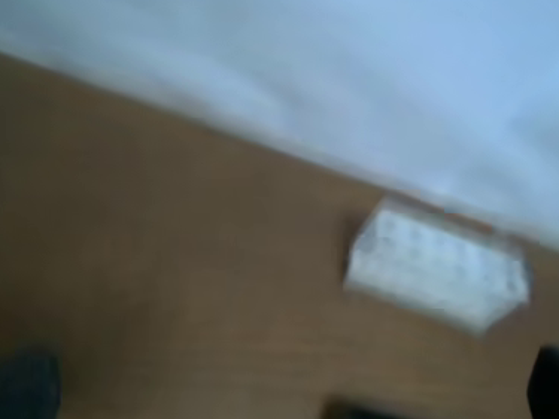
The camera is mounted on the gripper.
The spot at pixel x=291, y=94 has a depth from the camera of 589 millimetres.
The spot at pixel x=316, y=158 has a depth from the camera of 663 millimetres.
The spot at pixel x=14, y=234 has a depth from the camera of 478 millimetres.
